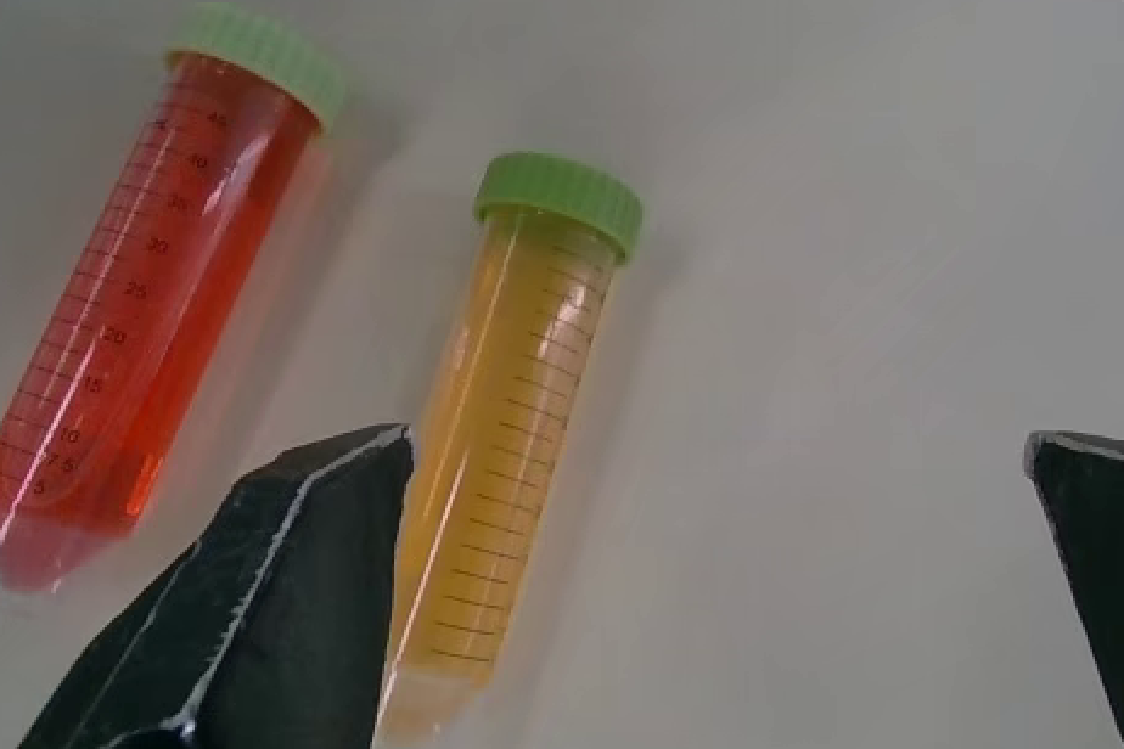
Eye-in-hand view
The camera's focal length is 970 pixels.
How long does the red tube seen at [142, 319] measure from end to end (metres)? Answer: around 0.117m
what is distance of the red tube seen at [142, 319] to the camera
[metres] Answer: around 0.178m
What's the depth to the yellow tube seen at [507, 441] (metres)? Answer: around 0.193m
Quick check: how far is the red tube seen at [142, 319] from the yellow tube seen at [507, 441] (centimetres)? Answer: around 7.2cm
